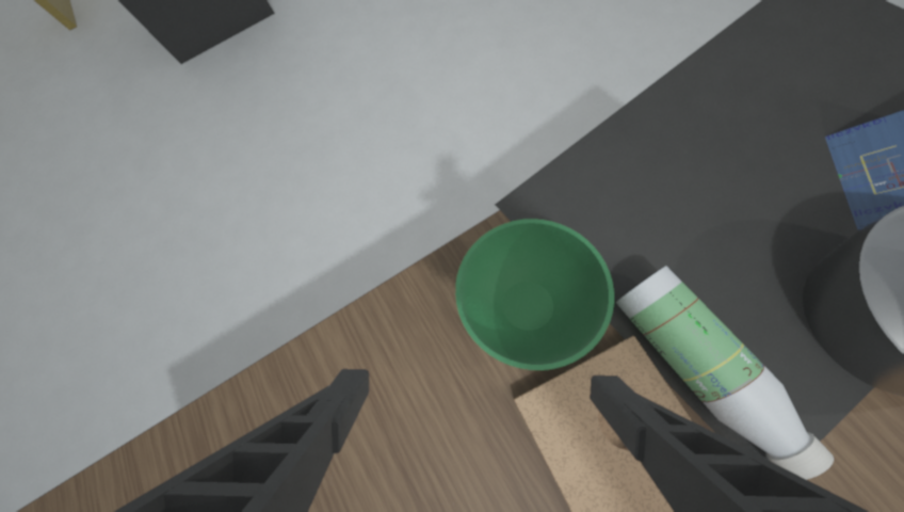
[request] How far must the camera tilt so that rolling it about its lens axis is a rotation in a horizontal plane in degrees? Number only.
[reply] 22
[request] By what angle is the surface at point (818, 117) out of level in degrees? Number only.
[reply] 0
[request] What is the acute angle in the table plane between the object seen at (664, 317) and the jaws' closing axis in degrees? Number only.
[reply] 56
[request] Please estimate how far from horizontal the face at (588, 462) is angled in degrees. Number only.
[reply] 0
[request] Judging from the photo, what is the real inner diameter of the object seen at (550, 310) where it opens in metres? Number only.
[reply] 0.104
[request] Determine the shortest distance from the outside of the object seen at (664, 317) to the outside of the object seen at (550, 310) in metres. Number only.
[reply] 0.016
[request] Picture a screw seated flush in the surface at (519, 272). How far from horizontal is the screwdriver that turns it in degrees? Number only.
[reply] 53
